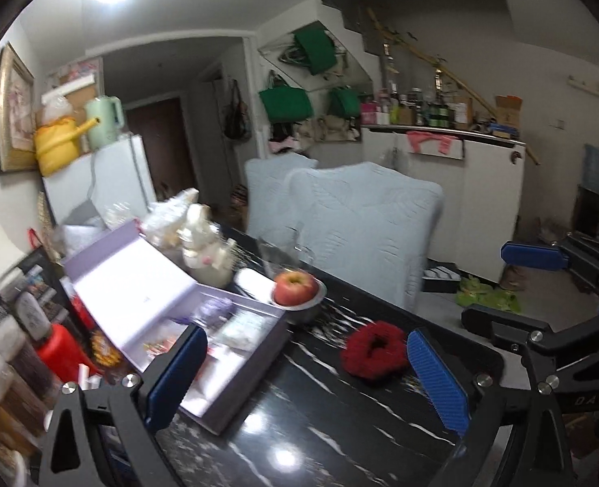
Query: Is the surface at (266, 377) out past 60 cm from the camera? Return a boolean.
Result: false
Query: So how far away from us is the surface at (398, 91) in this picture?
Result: 162.9 cm
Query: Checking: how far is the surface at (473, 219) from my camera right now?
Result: 127.9 cm
